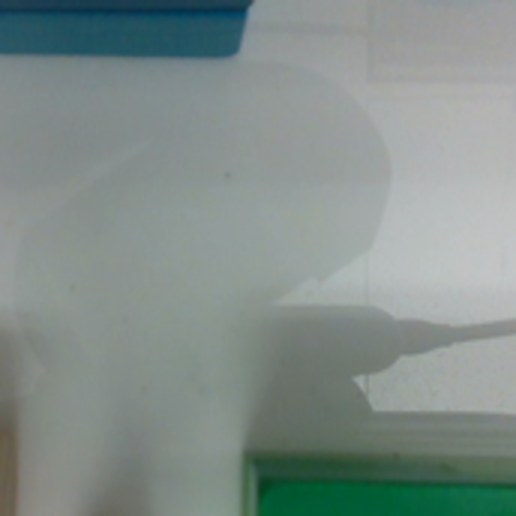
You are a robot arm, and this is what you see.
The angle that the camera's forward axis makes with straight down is 6 deg.
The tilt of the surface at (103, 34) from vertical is 1 deg.
